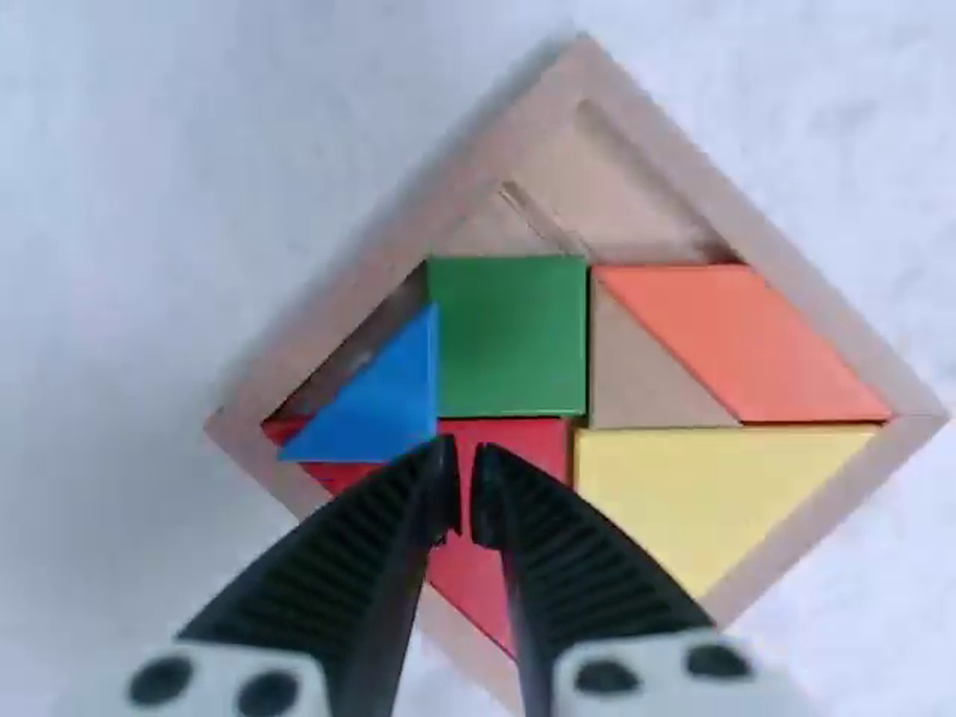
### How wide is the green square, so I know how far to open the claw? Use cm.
3.1 cm

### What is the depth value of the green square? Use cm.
14.4 cm

